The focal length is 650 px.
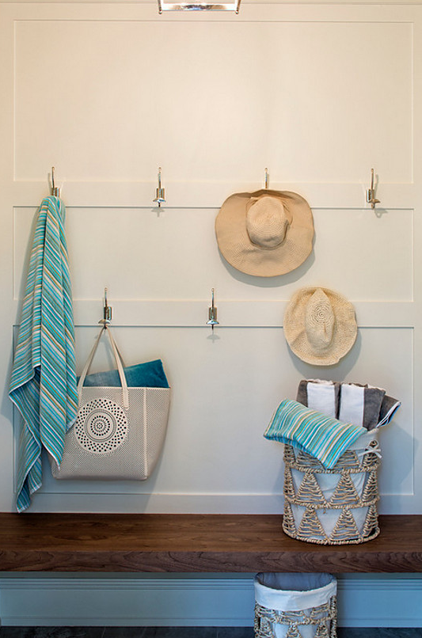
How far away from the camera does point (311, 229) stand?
2.49m

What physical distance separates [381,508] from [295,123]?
1536 millimetres

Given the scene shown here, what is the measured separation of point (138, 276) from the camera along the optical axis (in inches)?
100

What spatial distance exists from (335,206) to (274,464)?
40.7 inches

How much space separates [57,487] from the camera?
2.57 m

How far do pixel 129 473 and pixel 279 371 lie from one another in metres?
0.69

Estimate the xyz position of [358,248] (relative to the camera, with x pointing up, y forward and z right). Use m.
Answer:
(0.27, 2.53, 0.57)

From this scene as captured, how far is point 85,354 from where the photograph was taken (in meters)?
2.55

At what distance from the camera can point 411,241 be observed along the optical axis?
2.52 m

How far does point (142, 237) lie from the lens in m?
2.54

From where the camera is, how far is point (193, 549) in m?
2.23

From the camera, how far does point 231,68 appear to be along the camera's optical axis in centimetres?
250

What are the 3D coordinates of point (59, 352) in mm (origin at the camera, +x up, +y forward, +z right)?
(-124, 2404, -557)

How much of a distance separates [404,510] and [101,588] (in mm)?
1230

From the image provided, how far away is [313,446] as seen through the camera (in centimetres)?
216

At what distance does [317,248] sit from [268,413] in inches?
26.5

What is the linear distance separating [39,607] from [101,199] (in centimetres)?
162

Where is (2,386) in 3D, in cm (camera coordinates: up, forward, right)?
(-26, 255, -81)
